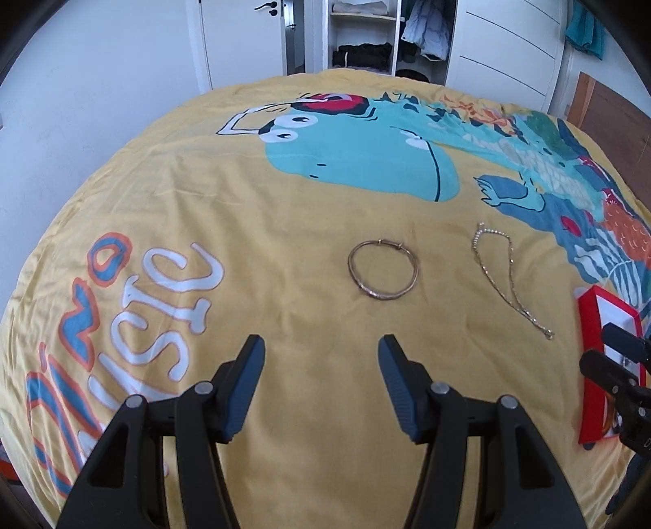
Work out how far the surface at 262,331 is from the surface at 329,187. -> 19.8 cm
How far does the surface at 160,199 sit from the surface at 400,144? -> 40.4 cm
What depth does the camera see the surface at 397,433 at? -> 15.6 cm
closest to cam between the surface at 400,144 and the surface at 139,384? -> the surface at 139,384
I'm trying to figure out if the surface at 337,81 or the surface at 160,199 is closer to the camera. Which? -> the surface at 160,199
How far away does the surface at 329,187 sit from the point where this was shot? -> 30.6 cm
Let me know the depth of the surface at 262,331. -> 20.5 cm
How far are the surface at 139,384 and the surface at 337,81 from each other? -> 91.9 cm
